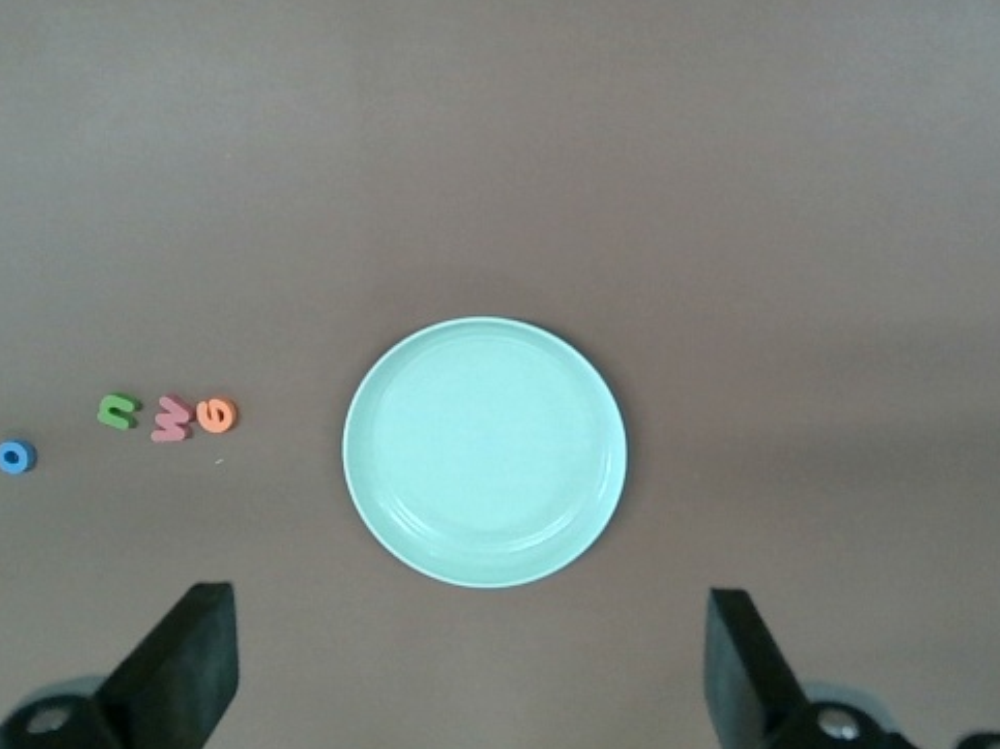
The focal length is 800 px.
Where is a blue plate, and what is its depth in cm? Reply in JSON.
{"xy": [481, 441], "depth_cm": 57.9}
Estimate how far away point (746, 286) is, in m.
0.56
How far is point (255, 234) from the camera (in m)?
0.56
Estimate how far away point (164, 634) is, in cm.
12.8
